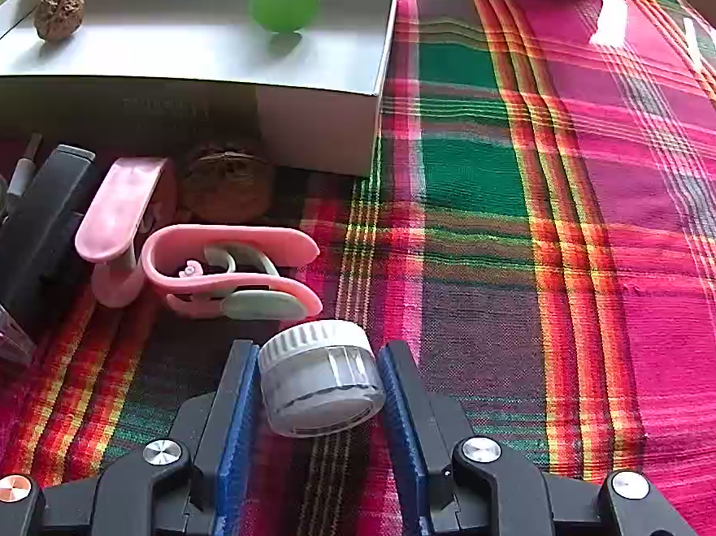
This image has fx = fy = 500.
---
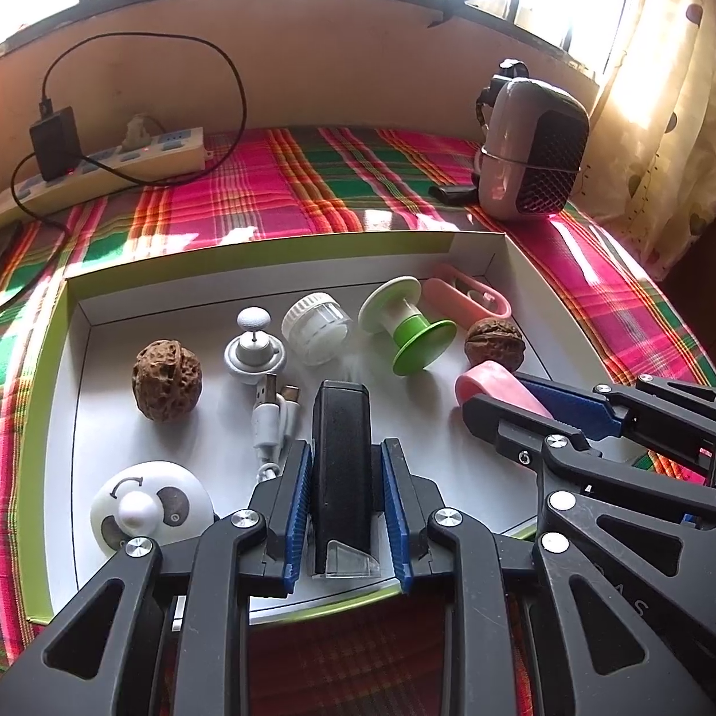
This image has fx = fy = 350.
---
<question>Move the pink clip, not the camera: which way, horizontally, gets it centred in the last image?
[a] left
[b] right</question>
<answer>[a] left</answer>
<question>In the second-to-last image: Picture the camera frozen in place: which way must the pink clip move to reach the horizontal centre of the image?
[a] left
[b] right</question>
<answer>[b] right</answer>
